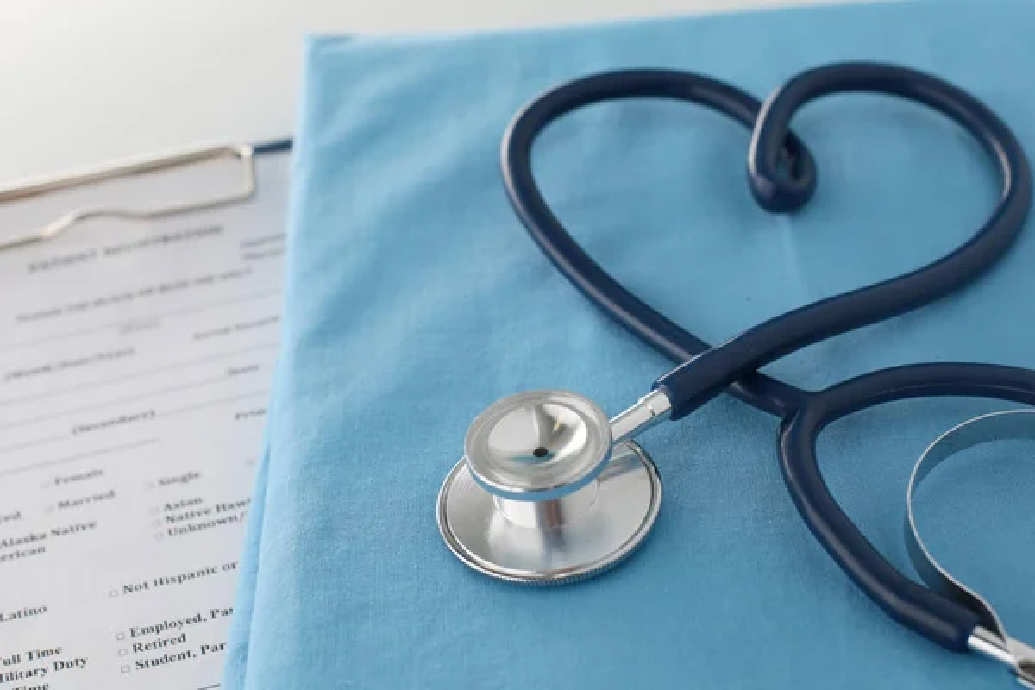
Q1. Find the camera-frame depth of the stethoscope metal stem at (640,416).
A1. roughly 41.7 cm

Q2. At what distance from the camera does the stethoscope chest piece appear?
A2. roughly 39.8 cm

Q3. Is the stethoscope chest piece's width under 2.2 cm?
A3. nope

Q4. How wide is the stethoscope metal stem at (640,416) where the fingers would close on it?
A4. roughly 0.5 cm

